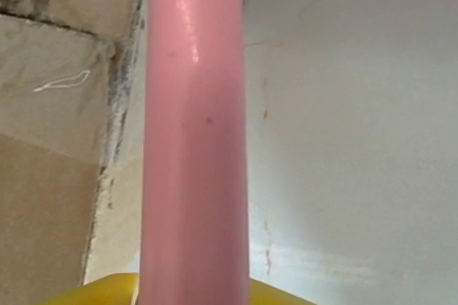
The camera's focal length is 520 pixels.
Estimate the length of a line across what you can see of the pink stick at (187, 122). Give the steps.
Physical size: about 1.2 cm
Endpoints: (146, 122), (243, 122)
Apparent size = 243 - 146 = 97 px
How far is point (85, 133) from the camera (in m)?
0.101
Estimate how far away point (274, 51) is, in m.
0.250
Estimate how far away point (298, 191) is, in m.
0.259
